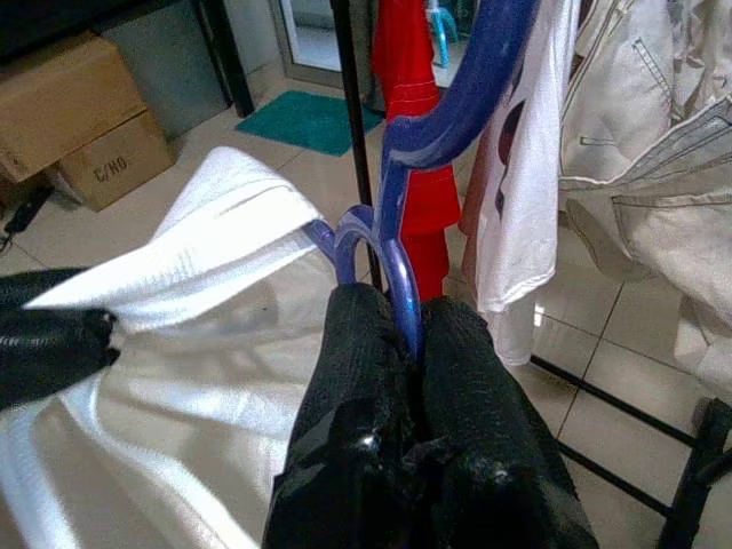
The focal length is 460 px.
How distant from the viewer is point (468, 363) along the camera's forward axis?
0.221ft

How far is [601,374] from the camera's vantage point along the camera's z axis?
889 millimetres

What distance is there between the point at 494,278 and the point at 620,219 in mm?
132

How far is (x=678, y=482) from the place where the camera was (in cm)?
75.7

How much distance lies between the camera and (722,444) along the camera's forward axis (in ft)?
2.571

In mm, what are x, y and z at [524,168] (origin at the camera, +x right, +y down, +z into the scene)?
(130, -85, 378)

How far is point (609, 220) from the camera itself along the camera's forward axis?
441mm

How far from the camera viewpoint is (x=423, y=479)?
6.1cm

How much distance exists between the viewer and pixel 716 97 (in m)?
0.415

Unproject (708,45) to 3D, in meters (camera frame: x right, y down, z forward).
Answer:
(0.306, -0.203, 0.412)

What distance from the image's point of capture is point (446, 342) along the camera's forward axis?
0.237 feet

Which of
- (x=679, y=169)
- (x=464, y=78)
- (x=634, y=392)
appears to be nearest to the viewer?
(x=464, y=78)

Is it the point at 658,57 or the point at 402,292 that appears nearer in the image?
the point at 402,292

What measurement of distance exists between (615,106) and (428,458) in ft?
1.824

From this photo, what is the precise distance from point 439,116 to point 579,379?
933mm

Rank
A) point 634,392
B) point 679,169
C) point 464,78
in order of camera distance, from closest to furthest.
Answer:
point 464,78 → point 679,169 → point 634,392

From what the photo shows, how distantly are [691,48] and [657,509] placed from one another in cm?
67.6

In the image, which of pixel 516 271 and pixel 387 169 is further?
pixel 516 271

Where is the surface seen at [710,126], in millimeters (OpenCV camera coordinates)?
(235, -99, 313)

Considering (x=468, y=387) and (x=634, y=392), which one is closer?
(x=468, y=387)

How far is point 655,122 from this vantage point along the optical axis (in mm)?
491

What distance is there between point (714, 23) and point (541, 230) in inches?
9.06

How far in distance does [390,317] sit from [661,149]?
0.355 meters
